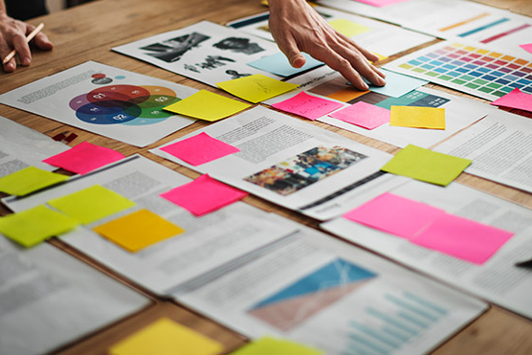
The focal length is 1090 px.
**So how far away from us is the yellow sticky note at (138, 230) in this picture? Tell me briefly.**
1143 millimetres or so.

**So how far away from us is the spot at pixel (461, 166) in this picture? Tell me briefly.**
1264 millimetres or so.

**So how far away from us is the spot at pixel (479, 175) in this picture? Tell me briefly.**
1251 millimetres or so.

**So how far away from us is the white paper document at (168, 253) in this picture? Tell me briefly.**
1110 millimetres or so.

